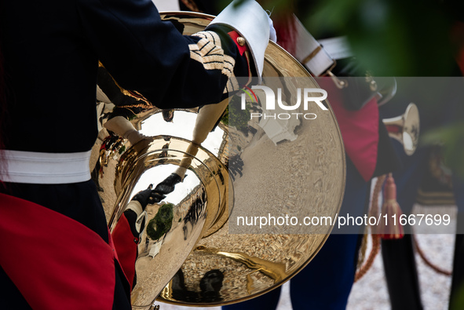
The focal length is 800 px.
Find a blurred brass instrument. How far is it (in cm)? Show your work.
Location: (405, 128)
Opposite edges: (407, 105), (407, 155)
Span in pixels = 155 - 105 = 50 px
Physical span ≈ 12.0 cm
Distance = focal length × physical span / span in pixels = 800 × 12.0 / 50 = 192.0 cm
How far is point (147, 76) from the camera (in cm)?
125.1
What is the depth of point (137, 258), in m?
1.408
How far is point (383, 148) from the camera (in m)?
1.923
